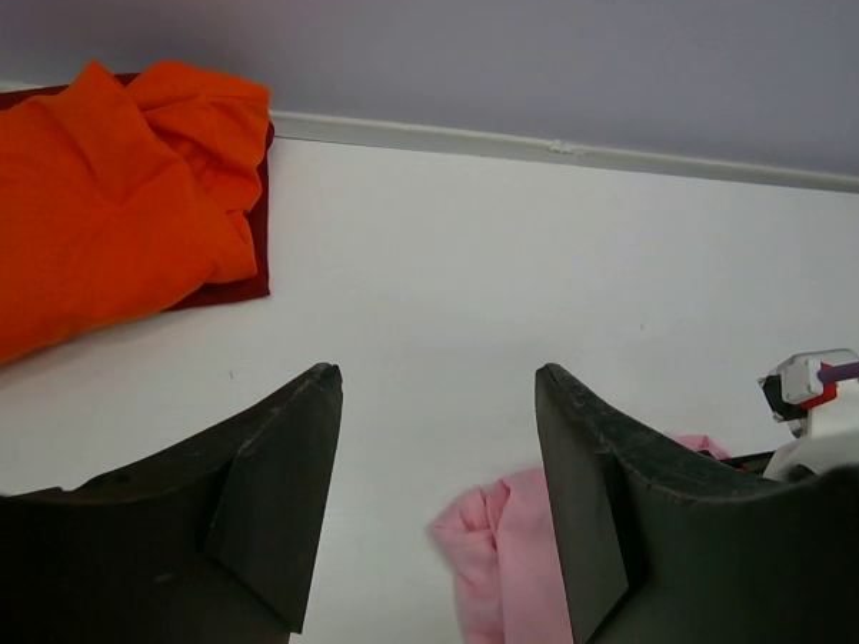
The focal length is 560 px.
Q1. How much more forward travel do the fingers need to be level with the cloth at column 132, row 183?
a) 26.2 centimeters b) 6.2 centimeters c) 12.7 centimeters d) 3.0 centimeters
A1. a

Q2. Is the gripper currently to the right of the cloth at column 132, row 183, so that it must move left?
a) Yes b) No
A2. a

